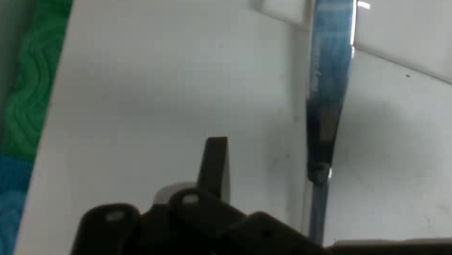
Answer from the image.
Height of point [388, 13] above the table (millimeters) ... 16
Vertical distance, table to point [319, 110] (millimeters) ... 15
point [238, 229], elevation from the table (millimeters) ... 147
